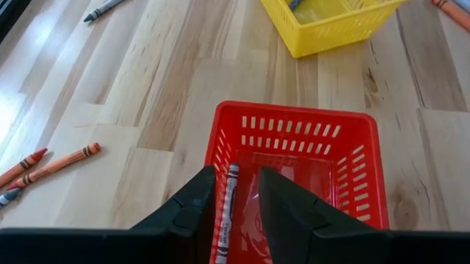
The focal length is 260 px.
alignment offset from the tool axis to the grey crayon located at (10, 195) = 0.201 m left, then 0.079 m down
Image vertical correction to aim the gripper at the yellow basket located at (336, 18) = Up
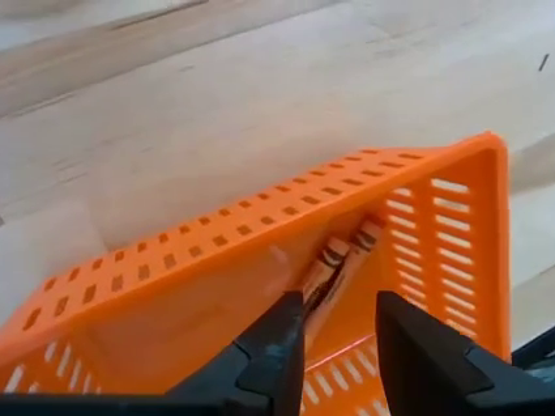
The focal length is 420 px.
alignment offset from the tool axis to the orange basket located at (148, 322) = 0.070 m left, then 0.029 m down
